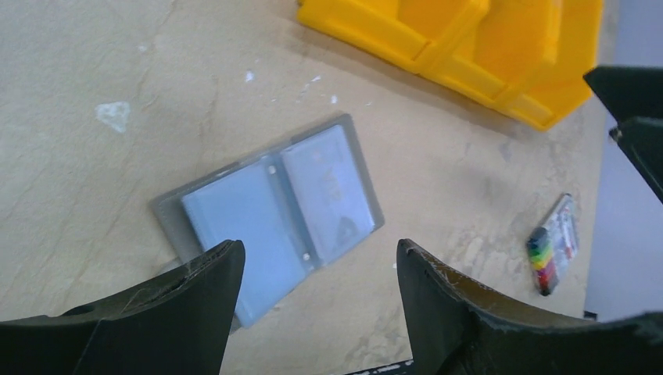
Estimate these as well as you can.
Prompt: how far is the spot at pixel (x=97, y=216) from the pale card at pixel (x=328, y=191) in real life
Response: About 14.6cm.

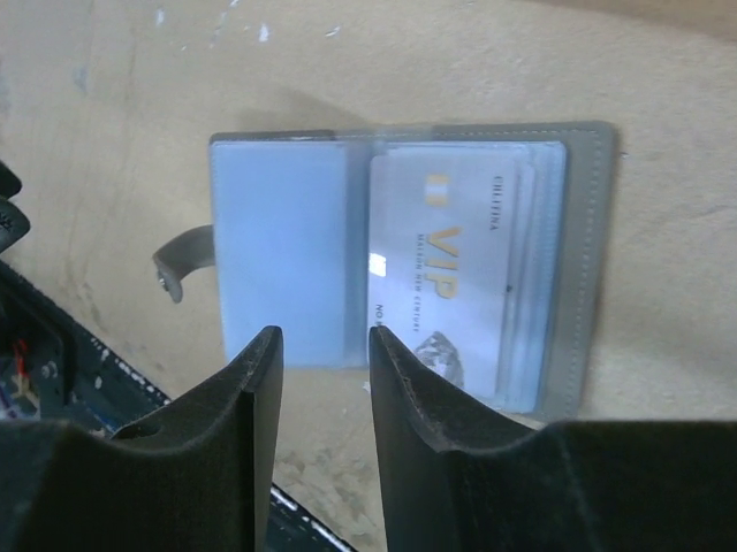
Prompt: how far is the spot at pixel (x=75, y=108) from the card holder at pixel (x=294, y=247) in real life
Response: About 21.0cm.

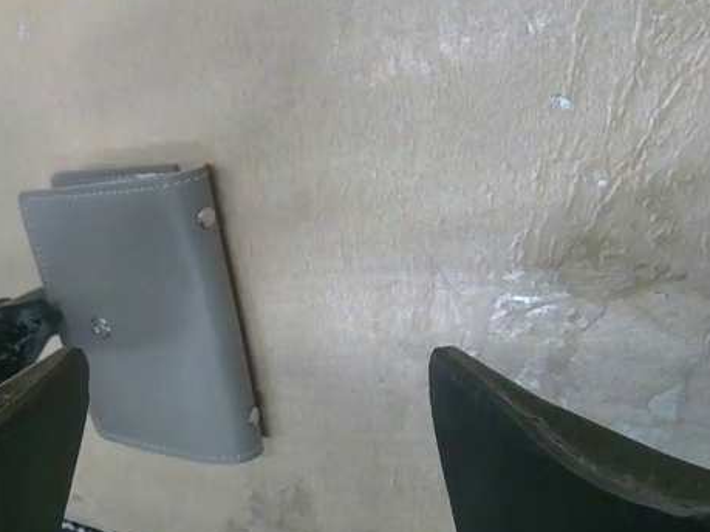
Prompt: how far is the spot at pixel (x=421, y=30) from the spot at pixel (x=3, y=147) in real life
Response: About 18.7cm.

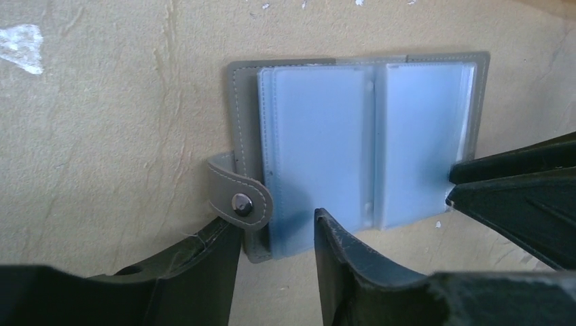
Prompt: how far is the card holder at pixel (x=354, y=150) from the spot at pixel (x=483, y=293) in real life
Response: About 13.1cm.

